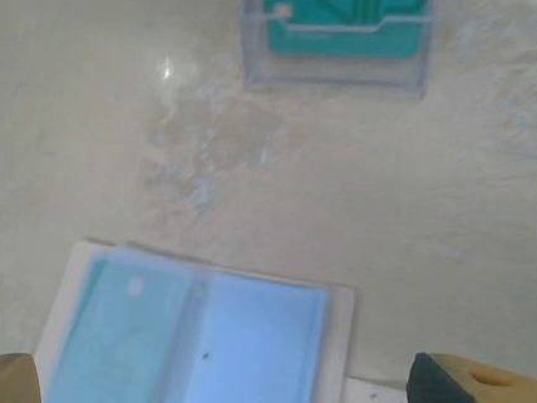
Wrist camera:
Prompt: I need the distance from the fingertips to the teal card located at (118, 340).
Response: Roughly 0.183 meters.

